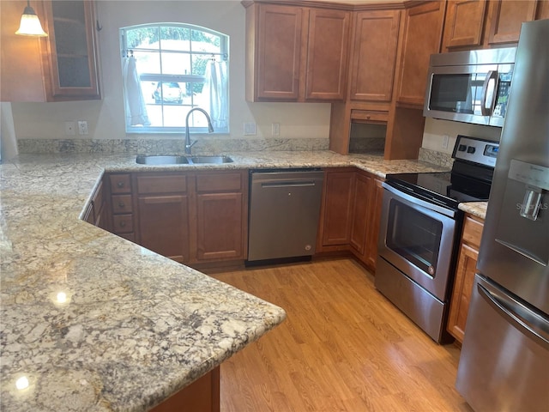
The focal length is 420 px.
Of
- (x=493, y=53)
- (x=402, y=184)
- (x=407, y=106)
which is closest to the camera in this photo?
(x=493, y=53)

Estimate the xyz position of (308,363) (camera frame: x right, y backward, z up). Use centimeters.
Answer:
(19, -233, -87)

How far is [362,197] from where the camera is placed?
3393mm

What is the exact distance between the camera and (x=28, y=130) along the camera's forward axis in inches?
128

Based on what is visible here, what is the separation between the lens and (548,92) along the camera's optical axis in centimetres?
154

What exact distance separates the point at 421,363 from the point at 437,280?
1.57 ft

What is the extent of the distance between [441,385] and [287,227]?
64.2 inches

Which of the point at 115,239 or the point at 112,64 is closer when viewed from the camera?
the point at 115,239

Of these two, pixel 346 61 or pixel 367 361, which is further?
pixel 346 61

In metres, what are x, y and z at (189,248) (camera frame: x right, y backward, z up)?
(-0.67, -3.27, -0.33)

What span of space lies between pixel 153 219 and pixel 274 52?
162 centimetres

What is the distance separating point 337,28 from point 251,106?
0.96 m

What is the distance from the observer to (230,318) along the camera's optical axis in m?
1.04

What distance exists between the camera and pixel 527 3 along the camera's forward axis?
2.18 m

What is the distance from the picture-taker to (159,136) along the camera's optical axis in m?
3.54

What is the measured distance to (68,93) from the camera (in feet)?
9.46

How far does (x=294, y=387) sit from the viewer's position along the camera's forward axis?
214 centimetres

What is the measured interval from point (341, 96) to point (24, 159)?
8.32ft

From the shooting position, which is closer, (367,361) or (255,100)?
(367,361)

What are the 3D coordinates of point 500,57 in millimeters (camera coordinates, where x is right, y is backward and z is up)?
(1226, -2273, 807)

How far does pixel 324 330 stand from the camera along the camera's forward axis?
2.64 m

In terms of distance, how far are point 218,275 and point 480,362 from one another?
2015 mm

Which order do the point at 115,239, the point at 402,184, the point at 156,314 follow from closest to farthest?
the point at 156,314
the point at 115,239
the point at 402,184
